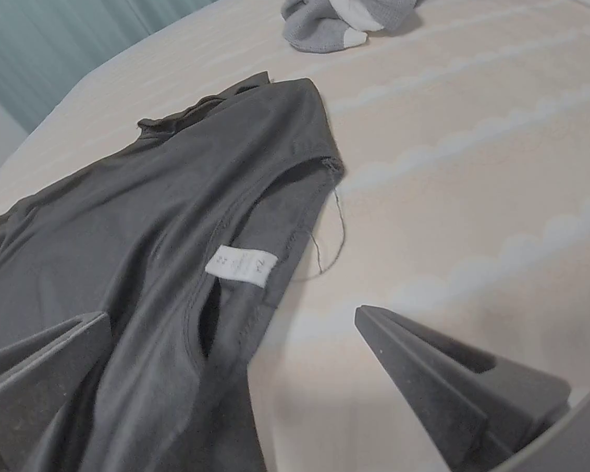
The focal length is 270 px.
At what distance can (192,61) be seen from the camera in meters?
0.387

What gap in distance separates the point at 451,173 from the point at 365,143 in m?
0.059

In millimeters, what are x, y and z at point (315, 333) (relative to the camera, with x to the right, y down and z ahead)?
(10, 46, 129)

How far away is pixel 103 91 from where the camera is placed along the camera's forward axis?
0.523m

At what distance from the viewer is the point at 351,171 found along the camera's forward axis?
0.170m

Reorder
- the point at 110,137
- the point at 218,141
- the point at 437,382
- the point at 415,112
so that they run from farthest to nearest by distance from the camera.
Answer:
the point at 110,137, the point at 218,141, the point at 415,112, the point at 437,382

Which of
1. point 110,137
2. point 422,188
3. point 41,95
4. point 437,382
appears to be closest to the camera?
point 437,382

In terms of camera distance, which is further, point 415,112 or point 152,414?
point 415,112

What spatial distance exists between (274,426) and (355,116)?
7.79 inches

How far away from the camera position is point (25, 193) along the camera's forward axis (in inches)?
13.14

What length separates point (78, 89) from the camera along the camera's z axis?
30.76 inches

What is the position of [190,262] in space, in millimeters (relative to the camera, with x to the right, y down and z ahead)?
(-64, 18, 161)

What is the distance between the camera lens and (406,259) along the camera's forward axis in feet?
0.442

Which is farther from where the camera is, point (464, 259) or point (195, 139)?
point (195, 139)

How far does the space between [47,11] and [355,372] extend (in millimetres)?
2101

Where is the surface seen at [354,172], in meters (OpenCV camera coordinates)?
(0.038, -0.039, 0.169)

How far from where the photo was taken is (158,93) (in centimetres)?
35.2

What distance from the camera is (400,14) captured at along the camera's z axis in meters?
0.215

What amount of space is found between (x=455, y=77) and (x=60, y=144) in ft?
2.201

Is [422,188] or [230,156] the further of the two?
[230,156]

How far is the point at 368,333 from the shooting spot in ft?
0.320

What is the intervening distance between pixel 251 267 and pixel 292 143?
0.093m

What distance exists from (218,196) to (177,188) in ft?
0.148
